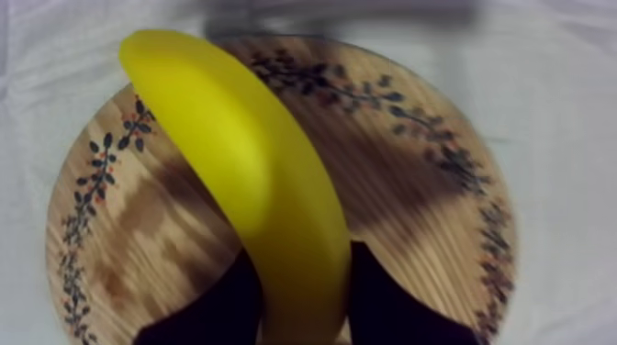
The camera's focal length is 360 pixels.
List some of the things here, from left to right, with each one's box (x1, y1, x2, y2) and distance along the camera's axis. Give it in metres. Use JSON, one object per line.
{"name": "white cloth", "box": [0, 0, 617, 345], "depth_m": 0.184}
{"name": "round wooden plate", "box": [46, 37, 515, 345], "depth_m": 0.183}

